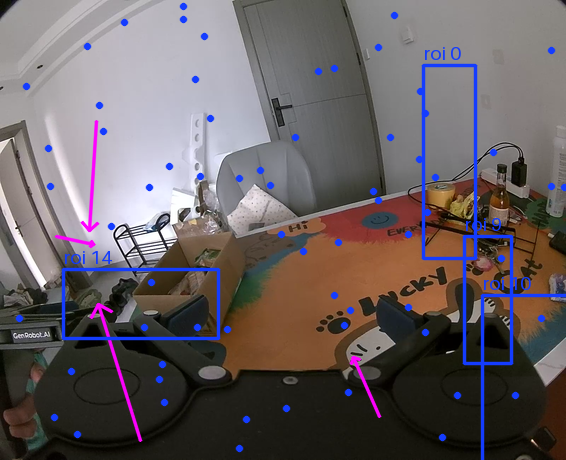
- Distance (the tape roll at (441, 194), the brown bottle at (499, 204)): 17 cm.
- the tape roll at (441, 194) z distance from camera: 60 cm.
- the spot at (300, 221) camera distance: 76 cm.
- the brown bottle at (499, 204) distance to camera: 45 cm.
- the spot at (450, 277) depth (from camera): 41 cm.
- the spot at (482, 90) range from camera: 69 cm.
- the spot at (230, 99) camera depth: 186 cm.
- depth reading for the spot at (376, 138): 204 cm.
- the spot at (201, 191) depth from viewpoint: 194 cm.
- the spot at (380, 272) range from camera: 48 cm.
